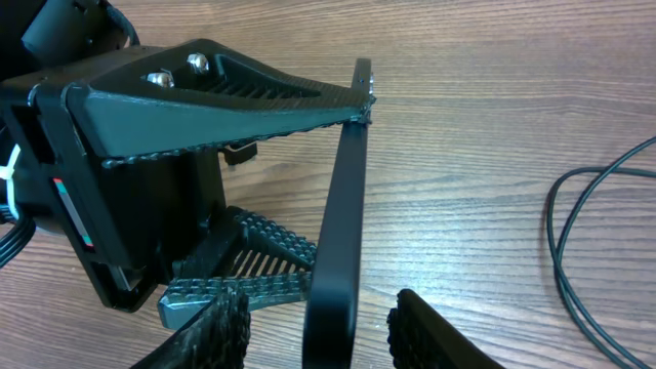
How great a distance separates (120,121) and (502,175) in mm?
339

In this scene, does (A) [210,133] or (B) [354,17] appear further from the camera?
(B) [354,17]

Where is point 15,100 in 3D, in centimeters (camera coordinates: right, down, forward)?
(-8.4, -2.2, 9.0)

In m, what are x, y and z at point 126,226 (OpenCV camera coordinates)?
(-0.069, 0.015, 0.114)

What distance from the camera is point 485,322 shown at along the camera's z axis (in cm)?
28.8

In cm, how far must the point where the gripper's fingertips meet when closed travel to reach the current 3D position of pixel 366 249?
23.8

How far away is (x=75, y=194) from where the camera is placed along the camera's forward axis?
10.3 centimetres

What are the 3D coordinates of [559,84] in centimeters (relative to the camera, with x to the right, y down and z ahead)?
(25.8, -10.9, 36.2)

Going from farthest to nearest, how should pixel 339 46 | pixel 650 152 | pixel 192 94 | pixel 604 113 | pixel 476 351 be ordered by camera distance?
1. pixel 339 46
2. pixel 604 113
3. pixel 650 152
4. pixel 192 94
5. pixel 476 351

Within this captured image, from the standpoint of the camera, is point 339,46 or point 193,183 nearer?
point 193,183

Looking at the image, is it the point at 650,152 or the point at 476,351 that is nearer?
the point at 476,351

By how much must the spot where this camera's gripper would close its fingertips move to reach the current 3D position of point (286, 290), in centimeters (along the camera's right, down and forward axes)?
(-1.6, 1.1, 4.8)

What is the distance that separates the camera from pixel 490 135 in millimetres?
352

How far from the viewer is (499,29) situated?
0.401m

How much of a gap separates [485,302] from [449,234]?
67mm

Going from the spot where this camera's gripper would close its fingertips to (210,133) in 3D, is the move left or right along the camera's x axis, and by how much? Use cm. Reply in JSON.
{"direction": "left", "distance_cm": 3.3}

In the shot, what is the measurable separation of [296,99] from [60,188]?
0.262 feet

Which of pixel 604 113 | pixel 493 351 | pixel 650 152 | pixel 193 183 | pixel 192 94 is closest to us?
pixel 192 94

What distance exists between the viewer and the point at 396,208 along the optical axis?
0.338m

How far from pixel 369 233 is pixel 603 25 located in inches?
14.43

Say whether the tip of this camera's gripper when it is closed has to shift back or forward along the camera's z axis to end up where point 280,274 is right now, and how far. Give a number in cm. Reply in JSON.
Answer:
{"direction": "forward", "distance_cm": 5.4}

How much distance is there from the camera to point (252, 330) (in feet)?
1.029

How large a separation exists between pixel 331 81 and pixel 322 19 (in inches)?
4.14

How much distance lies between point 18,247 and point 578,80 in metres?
0.478

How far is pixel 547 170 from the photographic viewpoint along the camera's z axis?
0.329 meters

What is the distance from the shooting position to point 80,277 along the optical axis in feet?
1.180

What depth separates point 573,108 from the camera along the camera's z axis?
0.350 metres
